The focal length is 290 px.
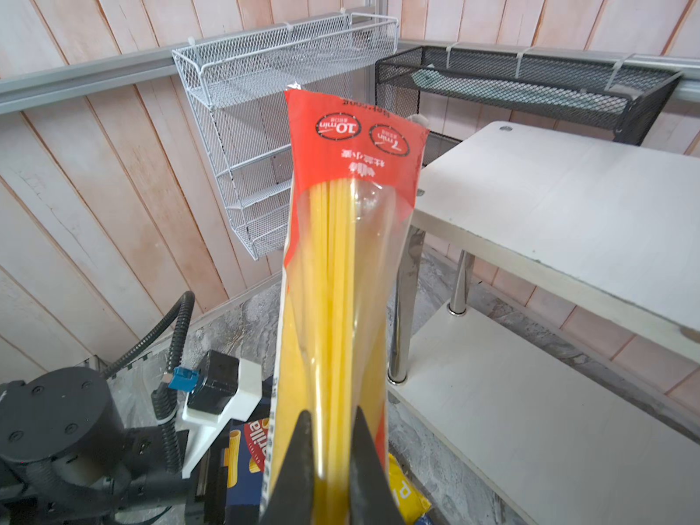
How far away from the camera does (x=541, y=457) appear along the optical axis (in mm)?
369

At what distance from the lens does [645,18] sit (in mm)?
360

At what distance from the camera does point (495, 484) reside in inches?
13.80

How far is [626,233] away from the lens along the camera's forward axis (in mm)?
203

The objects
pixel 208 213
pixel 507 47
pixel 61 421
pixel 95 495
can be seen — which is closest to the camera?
pixel 61 421

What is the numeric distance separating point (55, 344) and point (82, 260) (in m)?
0.175

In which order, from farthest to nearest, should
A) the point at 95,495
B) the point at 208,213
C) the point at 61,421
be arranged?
1. the point at 208,213
2. the point at 95,495
3. the point at 61,421

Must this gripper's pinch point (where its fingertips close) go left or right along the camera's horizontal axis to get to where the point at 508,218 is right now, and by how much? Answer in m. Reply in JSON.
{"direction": "right", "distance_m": 0.121}

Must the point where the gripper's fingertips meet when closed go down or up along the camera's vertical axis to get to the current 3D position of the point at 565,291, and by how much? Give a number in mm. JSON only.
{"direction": "up", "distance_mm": 33}

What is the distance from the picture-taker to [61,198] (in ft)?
1.338

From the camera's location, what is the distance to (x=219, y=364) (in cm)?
21.0

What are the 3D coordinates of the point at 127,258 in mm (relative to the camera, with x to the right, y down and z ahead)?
(-417, -7, 511)

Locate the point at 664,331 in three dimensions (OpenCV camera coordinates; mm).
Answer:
(153, 32, 161)

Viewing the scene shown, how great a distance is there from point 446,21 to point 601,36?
224 mm

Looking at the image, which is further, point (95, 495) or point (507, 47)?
point (507, 47)

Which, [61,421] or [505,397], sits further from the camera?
[505,397]

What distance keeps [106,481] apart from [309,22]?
61.6cm

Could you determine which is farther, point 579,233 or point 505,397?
point 505,397

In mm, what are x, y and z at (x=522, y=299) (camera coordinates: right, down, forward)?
(340, 70, 626)

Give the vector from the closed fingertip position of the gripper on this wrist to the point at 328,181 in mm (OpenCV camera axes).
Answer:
(2, -74, 4)

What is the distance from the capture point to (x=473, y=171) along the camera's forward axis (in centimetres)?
27.1

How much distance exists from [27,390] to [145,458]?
0.096 metres

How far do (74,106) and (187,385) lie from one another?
1.408ft

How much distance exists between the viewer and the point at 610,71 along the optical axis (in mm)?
357

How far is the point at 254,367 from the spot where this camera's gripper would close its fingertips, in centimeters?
15.3

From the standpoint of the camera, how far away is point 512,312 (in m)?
0.593

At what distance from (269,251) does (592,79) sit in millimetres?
501
